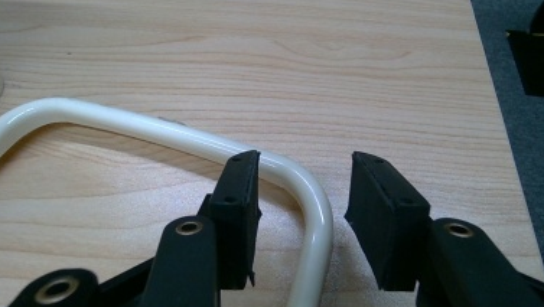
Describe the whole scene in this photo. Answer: Two black gripper fingers reach in over a light wood-grain surface. A glossy white bent tube runs across the surface and curves down between the fingers. Beyond the right edge of the surface there is a dark bluish-grey area.
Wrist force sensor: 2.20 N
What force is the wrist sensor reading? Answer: 2.20 N
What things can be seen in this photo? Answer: A white bent tube, two black gripper fingers, a wood-grain surface and a dark area at the right are in view.
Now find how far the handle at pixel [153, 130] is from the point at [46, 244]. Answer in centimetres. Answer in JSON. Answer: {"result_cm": 6.2}
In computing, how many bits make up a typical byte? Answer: Eight bits
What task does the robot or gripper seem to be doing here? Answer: It seems to be getting ready to grasp the white tube.
